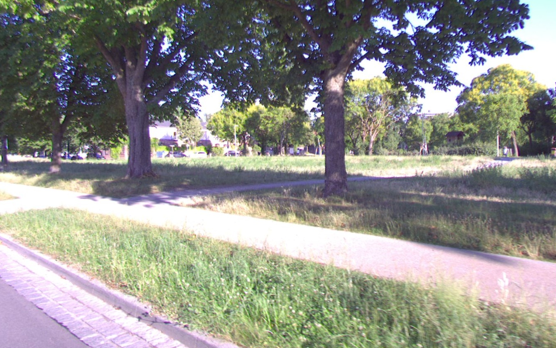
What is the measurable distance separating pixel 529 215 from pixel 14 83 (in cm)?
2402

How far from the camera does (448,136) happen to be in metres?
57.7

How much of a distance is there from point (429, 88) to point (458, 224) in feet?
16.7

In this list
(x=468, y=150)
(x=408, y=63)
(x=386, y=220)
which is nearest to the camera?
(x=386, y=220)

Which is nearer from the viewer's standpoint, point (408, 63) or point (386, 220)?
point (386, 220)

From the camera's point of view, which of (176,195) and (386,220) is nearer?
(386,220)

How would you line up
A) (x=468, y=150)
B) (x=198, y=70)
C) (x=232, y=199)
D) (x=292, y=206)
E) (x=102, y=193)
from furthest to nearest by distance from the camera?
(x=468, y=150) → (x=198, y=70) → (x=102, y=193) → (x=232, y=199) → (x=292, y=206)

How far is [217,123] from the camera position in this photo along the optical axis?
193ft

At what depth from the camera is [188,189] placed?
1537 centimetres

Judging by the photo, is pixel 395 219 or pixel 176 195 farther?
pixel 176 195

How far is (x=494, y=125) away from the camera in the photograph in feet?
129

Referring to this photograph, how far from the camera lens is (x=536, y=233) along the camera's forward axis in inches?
236

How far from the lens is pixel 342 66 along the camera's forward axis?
9.08m

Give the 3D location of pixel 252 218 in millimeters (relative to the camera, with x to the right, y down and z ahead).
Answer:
(-532, 935, 9200)

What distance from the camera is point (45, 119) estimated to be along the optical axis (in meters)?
22.6

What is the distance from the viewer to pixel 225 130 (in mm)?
58792

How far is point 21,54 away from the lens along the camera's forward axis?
21.4m

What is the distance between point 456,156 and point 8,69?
34222 mm

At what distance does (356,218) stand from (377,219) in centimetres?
44

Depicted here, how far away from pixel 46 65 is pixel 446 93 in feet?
67.6

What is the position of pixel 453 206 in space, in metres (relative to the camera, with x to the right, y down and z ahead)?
(3.74, 0.67, 8.61)

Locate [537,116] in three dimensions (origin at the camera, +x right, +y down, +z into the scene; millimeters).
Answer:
(29545, -6245, 44690)

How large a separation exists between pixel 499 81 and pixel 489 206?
35.6m
